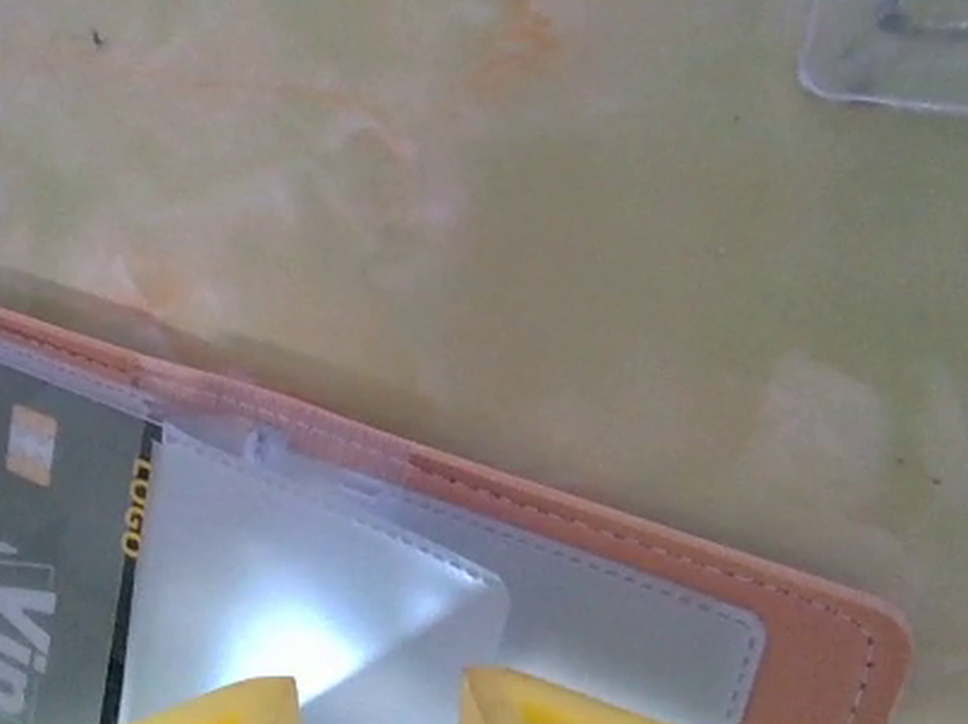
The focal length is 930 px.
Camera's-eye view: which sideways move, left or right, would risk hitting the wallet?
Left.
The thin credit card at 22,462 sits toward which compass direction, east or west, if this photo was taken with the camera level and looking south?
East.
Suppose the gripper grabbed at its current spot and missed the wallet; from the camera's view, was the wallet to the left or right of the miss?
Left.
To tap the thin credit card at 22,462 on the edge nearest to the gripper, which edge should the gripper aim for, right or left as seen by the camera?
Right.
